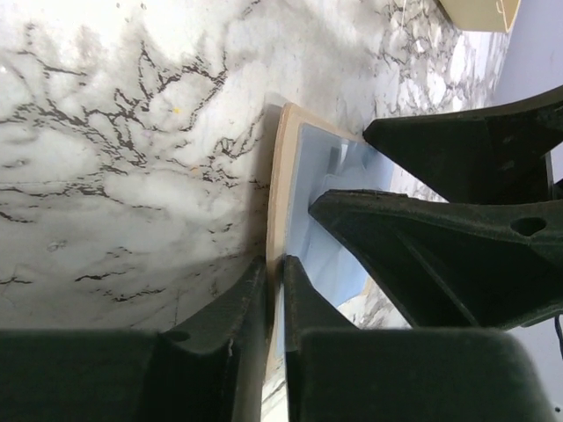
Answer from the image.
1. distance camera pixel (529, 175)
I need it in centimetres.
The depth is 19.0 cm.
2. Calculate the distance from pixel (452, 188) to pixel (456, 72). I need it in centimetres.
About 22.4 cm, straight-line.
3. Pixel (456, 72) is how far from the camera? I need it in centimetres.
It's 37.9 cm away.
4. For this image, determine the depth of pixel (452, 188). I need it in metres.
0.213 m.
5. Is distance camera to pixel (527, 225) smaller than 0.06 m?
No.
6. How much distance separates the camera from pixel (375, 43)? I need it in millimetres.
Close to 201 mm.
